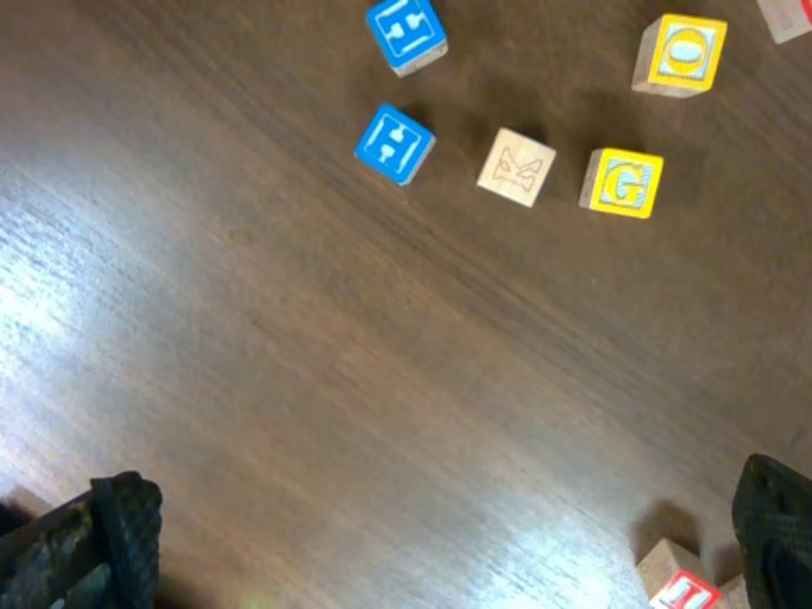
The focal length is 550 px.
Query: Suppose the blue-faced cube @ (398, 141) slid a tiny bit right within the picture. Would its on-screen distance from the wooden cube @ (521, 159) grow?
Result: no
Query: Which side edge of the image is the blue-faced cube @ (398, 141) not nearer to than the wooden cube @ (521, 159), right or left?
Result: right
